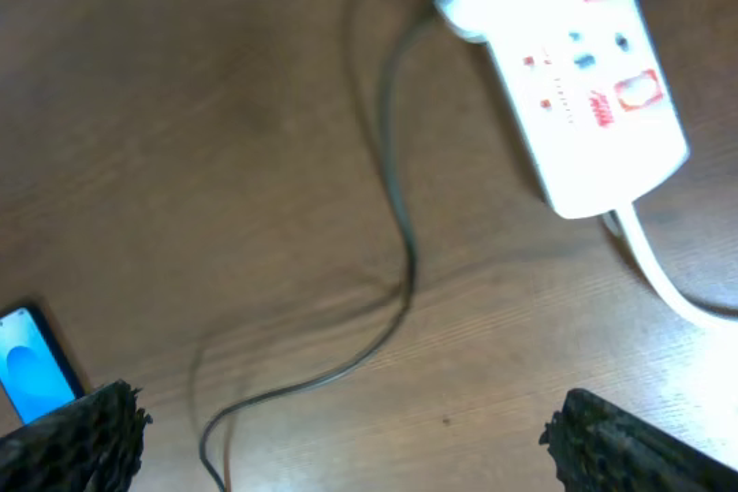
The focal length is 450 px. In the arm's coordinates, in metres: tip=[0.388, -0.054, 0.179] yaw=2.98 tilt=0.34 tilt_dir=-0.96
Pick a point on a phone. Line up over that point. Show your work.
Phone: at (22, 350)
Where the gripper would land: (426, 248)
Error right in the image ≈ -0.328 m
Error up in the image ≈ -0.103 m
Image right, in the arm's axes = (cos(yaw), sin(yaw)) = (cos(2.98), sin(2.98)) = (-0.987, 0.161)
Image up, in the arm's axes = (-sin(yaw), cos(yaw)) = (-0.161, -0.987)
Move = error right · image right + error up · image up = -0.328 · (-0.987, 0.161) + (-0.103) · (-0.161, -0.987) = (0.340, 0.049) m
Goal = tip + move = (0.388, -0.054) + (0.340, 0.049) = (0.728, -0.005) m
Length of the move = √(0.340² + 0.049²) = 0.344 m
Lined up to begin with (within 0.02 m)? 0.344 ≥ 0.02, so no
